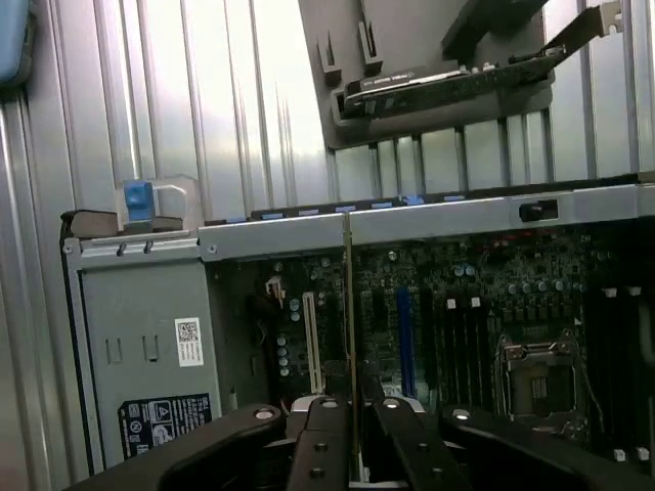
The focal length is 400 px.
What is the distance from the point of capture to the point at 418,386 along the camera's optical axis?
0.359 m

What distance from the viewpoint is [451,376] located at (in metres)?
0.358

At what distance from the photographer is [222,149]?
366 millimetres

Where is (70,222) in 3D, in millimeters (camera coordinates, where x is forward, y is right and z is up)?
(208, -134, 15)

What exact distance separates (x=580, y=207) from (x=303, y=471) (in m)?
0.194

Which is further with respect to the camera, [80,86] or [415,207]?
[80,86]

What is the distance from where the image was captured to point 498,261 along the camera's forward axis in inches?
13.93

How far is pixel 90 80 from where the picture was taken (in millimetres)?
364

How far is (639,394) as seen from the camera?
1.163 ft

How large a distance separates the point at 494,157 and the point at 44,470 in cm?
50.9

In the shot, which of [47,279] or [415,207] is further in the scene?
[47,279]

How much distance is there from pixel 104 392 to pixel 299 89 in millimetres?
283

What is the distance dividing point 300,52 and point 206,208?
165mm

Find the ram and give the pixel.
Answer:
(350, 306)

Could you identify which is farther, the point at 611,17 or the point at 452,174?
the point at 452,174

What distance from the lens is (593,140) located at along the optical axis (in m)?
0.364

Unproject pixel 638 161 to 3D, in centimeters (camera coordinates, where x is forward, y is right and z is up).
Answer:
(36.4, 28.5, 8.2)

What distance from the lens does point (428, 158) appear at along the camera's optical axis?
367 mm
